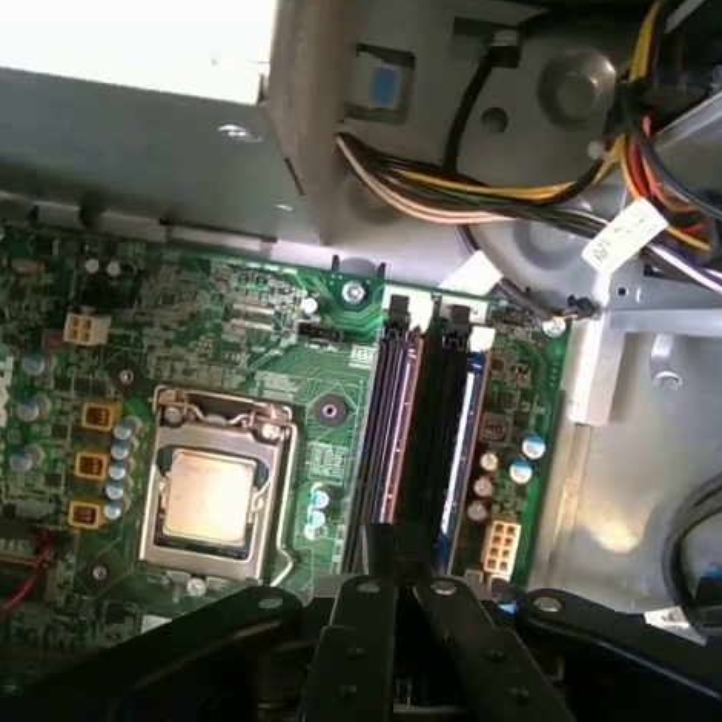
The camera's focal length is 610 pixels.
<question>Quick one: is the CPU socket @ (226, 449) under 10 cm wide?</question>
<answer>yep</answer>
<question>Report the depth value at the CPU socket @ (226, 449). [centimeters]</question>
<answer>21.7</answer>
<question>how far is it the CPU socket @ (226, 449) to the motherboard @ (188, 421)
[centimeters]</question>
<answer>1.7</answer>
